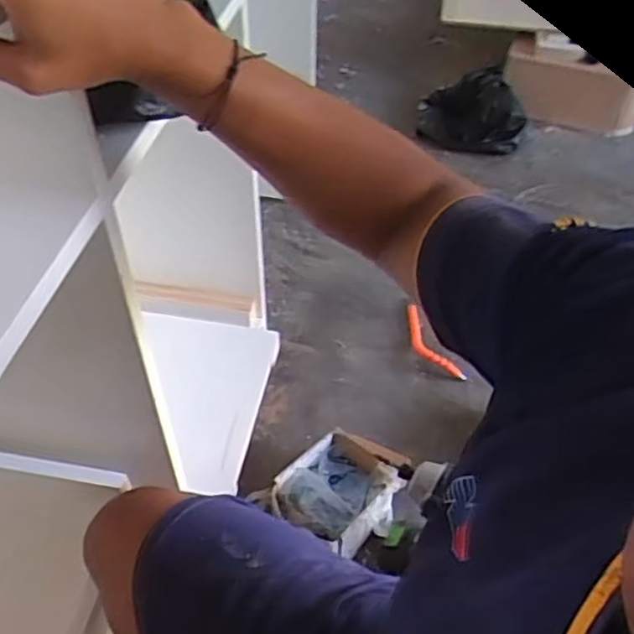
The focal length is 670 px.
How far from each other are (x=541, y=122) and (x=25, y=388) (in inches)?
56.54

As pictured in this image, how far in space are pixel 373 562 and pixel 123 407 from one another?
42.5 cm

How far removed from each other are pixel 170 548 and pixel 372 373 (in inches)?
24.88

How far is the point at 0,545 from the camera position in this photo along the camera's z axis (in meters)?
0.71

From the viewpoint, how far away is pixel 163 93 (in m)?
0.41

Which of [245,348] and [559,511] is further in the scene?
[245,348]

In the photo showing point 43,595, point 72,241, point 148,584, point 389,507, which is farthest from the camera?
point 389,507

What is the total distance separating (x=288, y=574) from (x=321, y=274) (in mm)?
800

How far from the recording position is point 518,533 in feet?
0.86

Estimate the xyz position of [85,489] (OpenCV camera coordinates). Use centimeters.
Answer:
(-25.9, 19.2, 74.7)

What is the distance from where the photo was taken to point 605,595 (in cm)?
20.3

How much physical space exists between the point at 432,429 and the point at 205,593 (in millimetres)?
618

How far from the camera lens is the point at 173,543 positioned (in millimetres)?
618

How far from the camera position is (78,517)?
0.73 meters

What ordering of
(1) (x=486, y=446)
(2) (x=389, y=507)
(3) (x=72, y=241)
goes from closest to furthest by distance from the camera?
1. (1) (x=486, y=446)
2. (3) (x=72, y=241)
3. (2) (x=389, y=507)

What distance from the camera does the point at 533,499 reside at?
0.27 metres

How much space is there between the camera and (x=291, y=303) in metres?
1.29

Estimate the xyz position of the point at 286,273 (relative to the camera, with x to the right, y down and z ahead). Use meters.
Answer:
(-0.062, -0.087, 1.347)

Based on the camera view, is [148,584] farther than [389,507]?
No

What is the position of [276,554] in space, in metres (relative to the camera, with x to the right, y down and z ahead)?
(-0.038, 0.222, 0.624)

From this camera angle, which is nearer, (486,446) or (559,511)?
(559,511)

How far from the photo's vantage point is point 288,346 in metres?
1.23

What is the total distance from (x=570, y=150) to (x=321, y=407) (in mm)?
1027
